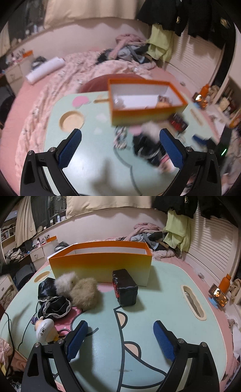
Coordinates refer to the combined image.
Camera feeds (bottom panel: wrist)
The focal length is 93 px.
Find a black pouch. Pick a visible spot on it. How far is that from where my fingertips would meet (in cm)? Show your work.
Where the fingertips would meet: at (120, 322), depth ≈ 12.9 cm
Black pouch: at (126, 288), depth ≈ 12.2 cm
Forward = object depth - fingertip depth = 12.2 - 12.9 = -0.7 cm
Right of the fingertips ≈ 0.7 cm
Down from the fingertips ≈ -4.8 cm
Straight-line distance = √(forward² + right² + down²) = √((-0.7)² + 0.7² + (-4.8)²) = 4.9 cm
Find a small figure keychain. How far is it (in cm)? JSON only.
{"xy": [45, 330], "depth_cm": 7.7}
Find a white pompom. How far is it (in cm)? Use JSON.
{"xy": [66, 283], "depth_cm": 13.3}
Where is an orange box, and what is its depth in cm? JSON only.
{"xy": [99, 263], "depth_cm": 16.1}
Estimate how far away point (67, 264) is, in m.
0.171
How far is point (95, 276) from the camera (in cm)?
18.4
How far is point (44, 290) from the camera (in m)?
0.116
